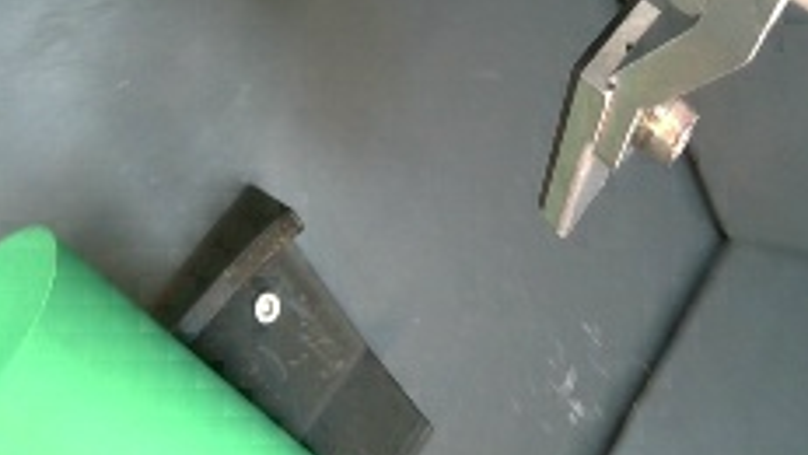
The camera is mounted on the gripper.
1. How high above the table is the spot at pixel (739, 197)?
approximately 1.9 centimeters
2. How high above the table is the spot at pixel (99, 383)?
approximately 10.5 centimeters
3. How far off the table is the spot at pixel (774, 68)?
approximately 4.9 centimeters
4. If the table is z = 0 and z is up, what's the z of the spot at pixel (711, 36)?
approximately 17.4 centimeters
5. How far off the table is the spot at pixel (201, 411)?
approximately 8.1 centimeters
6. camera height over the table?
approximately 23.8 centimeters
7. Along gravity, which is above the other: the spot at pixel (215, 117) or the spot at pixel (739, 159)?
the spot at pixel (739, 159)
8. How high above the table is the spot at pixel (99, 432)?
approximately 10.3 centimeters
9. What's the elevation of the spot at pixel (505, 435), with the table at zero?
approximately 0.0 centimeters
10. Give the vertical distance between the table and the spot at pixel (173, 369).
approximately 8.7 centimeters
